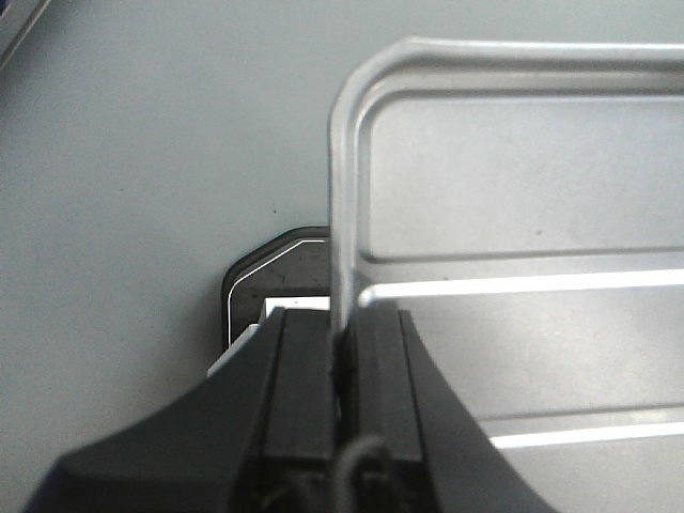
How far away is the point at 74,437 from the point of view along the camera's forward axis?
1.11 m

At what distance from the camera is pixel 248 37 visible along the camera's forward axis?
0.89m

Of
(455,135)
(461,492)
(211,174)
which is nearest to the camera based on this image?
(461,492)

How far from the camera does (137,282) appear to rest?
2.956ft

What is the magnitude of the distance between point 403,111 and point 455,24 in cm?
103.8

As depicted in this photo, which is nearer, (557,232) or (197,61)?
(557,232)

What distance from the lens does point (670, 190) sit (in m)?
0.15

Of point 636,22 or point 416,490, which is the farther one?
point 636,22

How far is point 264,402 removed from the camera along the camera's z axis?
83mm

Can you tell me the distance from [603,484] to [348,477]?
130 mm

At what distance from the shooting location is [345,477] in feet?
0.26

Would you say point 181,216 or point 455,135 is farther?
point 181,216

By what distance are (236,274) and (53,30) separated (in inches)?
22.71

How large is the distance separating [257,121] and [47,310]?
0.56 meters

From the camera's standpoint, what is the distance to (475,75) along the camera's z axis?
0.13 metres

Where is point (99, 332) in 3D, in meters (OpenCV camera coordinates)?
(-0.468, 0.210, 1.093)

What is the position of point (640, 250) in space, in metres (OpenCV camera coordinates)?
(0.081, 0.005, 0.138)

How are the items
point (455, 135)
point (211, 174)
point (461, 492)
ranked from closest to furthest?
point (461, 492) → point (455, 135) → point (211, 174)

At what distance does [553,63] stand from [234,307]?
0.86 meters

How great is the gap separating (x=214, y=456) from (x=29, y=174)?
3.750ft

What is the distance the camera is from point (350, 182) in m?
0.13

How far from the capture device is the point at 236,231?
0.92 m

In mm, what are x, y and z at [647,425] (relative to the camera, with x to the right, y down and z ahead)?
(99, 61, 164)
